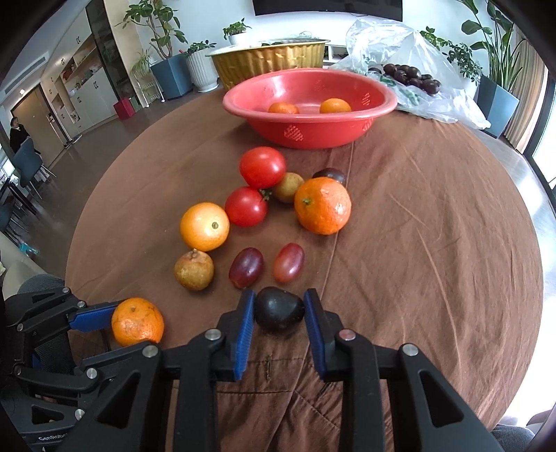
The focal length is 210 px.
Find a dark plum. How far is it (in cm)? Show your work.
Pixel: (278, 313)
Opposite edges: (279, 288), (279, 332)
Span in pixels = 332 − 288 = 44 px
Real span ≈ 2.5 cm
Depth = focal length × real span ÷ span in pixels = 210 × 2.5 ÷ 44 = 11.9 cm
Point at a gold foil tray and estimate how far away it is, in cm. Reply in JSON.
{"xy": [267, 63], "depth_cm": 24.9}
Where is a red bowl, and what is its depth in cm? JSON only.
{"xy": [309, 136], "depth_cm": 17.3}
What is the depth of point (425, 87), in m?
0.223
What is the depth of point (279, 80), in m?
0.242
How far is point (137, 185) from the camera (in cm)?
22.5
